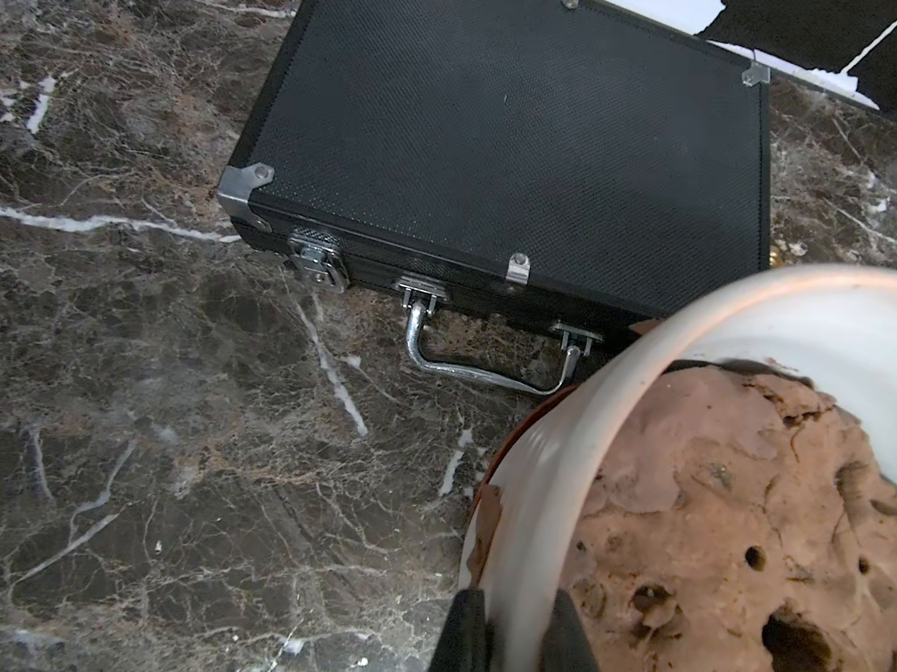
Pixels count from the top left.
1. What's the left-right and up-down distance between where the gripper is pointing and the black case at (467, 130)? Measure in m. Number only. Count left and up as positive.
+0.025, +0.089
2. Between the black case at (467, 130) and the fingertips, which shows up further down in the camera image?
the fingertips
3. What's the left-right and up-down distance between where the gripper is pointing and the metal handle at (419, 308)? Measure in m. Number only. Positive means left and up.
+0.053, +0.004
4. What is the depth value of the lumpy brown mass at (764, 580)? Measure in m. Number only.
0.122
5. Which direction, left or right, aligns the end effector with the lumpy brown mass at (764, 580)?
right
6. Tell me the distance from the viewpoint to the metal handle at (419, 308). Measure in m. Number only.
0.246
